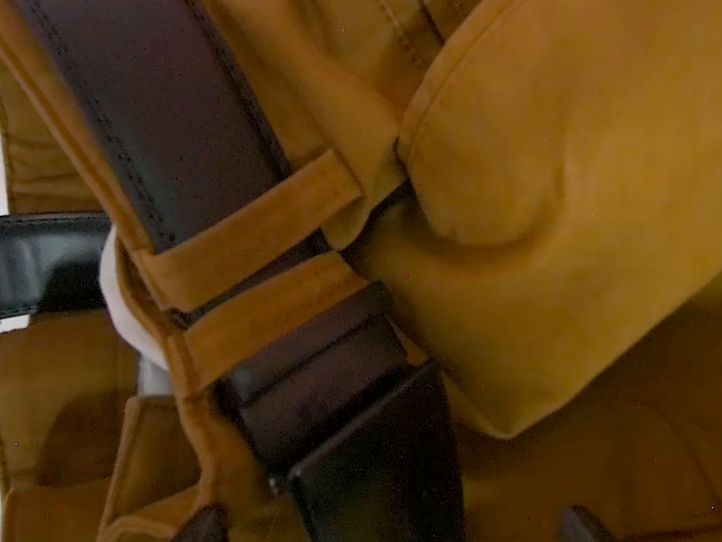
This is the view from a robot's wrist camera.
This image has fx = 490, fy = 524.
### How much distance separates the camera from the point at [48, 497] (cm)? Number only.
14.9

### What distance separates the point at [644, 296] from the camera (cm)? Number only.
10.7

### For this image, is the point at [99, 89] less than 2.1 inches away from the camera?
nope

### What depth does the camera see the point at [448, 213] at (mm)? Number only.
111

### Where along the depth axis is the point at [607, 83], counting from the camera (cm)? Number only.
9.3

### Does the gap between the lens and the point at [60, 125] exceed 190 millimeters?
nope

